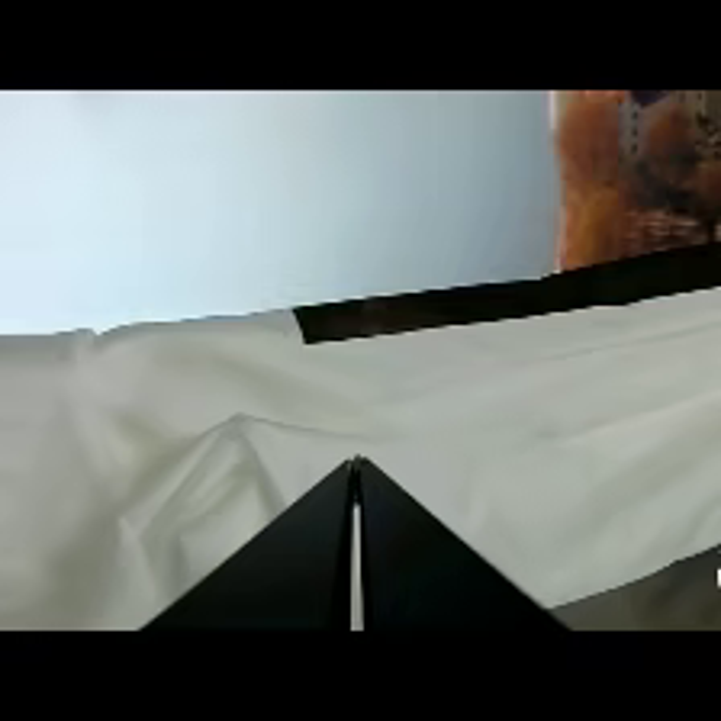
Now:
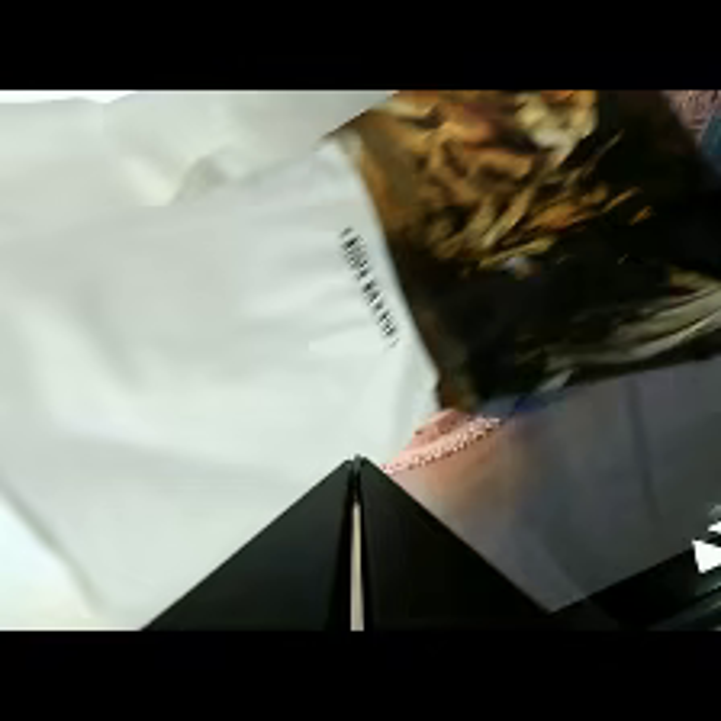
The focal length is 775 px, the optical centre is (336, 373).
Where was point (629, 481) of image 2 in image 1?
out of view
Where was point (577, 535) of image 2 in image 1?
out of view
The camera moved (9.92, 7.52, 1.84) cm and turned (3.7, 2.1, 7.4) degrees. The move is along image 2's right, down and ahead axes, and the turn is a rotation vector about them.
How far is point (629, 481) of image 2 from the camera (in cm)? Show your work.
In image 1: out of view, so can't triangulate
Estimated depth ≈ 46.6 cm
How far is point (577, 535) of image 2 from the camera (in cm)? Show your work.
In image 1: out of view, so can't triangulate
Estimated depth ≈ 45.4 cm
